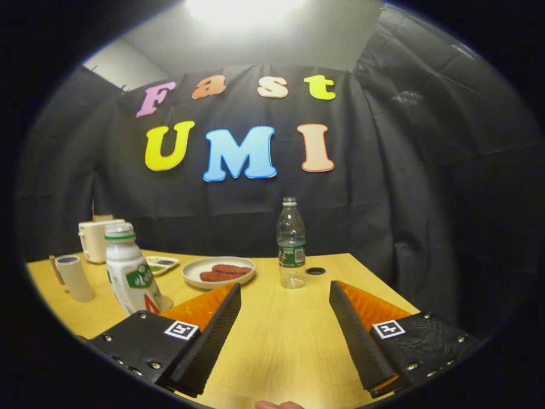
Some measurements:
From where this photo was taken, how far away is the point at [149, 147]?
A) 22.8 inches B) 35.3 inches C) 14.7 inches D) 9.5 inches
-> B
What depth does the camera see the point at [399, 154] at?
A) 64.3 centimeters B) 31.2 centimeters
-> A
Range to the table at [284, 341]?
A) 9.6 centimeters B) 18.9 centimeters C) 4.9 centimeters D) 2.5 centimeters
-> B
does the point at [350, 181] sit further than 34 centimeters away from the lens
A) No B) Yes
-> B
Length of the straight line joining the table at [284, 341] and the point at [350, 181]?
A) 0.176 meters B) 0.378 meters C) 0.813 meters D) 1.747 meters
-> C
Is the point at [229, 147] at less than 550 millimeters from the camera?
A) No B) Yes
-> A
